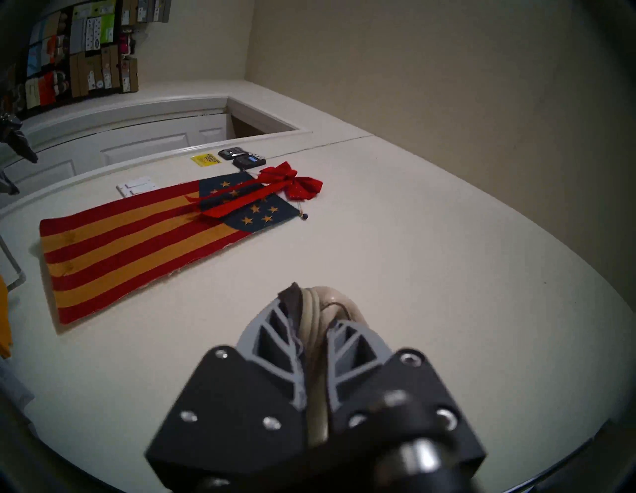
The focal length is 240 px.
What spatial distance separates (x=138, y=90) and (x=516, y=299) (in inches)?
100.83

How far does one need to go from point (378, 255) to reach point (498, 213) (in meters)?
1.092

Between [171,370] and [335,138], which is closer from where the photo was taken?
[171,370]

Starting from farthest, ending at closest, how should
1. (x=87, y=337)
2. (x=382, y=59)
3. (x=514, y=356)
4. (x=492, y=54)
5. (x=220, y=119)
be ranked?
(x=220, y=119), (x=382, y=59), (x=492, y=54), (x=514, y=356), (x=87, y=337)

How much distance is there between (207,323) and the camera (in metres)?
0.487

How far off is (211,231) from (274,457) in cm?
69.5

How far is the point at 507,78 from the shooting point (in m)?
1.159

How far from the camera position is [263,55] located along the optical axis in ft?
7.098

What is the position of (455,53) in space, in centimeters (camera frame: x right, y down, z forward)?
(88.1, -118.1, 128.1)

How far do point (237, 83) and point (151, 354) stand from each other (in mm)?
2610

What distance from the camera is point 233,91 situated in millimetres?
1939

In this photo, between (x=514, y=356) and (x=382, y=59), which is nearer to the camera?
(x=514, y=356)

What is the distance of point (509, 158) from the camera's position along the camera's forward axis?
1357 millimetres

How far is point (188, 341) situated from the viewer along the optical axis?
450mm

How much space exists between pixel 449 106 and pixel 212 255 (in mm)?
1700

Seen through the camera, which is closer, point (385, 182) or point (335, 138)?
point (385, 182)

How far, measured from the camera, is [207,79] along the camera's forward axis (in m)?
2.104

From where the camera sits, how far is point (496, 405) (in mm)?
472

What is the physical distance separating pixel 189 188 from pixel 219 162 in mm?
253

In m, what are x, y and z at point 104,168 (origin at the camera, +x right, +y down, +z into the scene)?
(-0.767, -0.266, 0.763)

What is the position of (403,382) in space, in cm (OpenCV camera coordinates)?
(2.6, 4.2, 6.7)

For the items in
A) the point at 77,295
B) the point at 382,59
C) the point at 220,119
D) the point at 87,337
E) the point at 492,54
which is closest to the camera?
the point at 87,337

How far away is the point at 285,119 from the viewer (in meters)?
1.621
